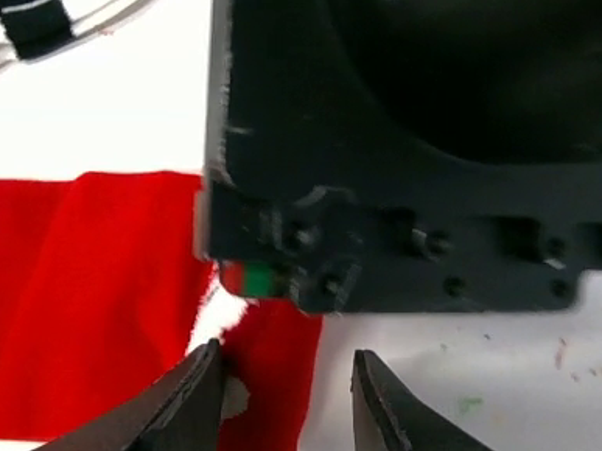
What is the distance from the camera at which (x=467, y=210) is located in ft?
0.267

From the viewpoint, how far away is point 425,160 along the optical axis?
77mm

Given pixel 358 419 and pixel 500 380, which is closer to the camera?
pixel 358 419

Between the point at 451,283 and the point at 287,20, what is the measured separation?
0.043 m

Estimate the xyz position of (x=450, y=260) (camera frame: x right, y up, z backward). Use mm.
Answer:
(21, -5, -84)

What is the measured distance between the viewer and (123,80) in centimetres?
20.2

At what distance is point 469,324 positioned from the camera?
0.176m

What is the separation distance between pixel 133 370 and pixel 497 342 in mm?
106

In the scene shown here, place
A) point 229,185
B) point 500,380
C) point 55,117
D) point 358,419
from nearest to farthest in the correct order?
point 229,185 < point 358,419 < point 500,380 < point 55,117

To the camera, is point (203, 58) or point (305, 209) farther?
point (203, 58)

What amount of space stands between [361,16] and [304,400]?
11.2 centimetres

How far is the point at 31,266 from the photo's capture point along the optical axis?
181 mm

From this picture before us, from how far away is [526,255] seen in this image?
0.300 feet

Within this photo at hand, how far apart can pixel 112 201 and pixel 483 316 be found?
11.5cm

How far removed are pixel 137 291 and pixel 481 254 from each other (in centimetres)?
11.5

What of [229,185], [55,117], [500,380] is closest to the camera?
[229,185]

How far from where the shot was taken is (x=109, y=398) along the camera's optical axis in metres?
0.170

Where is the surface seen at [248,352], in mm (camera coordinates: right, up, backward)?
(-13, -32, -152)

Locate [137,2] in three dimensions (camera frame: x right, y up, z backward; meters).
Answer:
(-0.053, 0.071, -0.204)

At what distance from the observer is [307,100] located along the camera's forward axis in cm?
7.2

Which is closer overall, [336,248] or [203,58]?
[336,248]

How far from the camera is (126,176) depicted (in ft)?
0.610

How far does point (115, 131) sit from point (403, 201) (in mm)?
143
